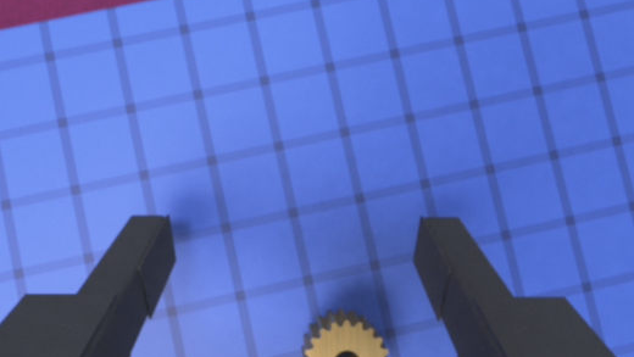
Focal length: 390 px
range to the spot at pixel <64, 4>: 101 cm.
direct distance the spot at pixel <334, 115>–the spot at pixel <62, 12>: 118 cm.
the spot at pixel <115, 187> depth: 15 cm.
